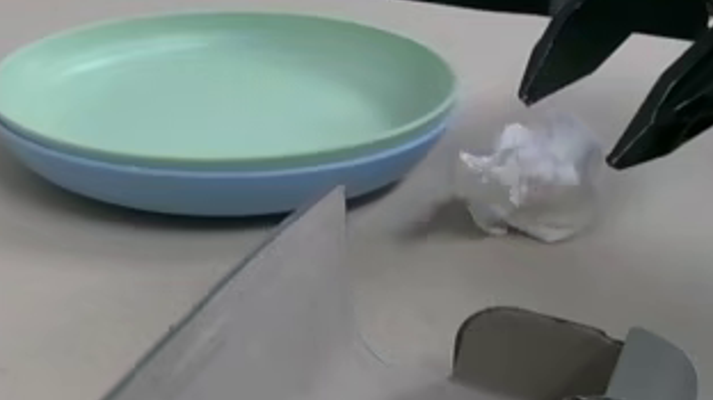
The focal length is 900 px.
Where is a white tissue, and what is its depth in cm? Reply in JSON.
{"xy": [533, 188], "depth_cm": 29.8}
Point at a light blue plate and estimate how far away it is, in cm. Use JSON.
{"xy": [247, 193], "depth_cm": 30.7}
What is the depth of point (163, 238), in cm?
30.0
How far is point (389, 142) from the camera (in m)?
0.316
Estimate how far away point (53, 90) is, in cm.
39.2
